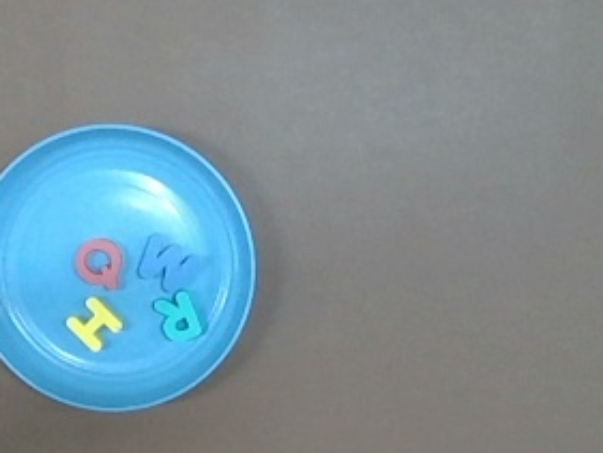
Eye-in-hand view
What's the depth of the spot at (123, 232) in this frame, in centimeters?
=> 57.0 centimeters
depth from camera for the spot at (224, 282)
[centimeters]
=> 57.5 centimeters
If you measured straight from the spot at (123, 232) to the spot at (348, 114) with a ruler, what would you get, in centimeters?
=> 17.5 centimeters
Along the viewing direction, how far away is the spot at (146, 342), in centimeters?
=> 57.5 centimeters
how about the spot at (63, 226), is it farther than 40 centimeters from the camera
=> Yes
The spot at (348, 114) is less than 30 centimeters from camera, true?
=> No
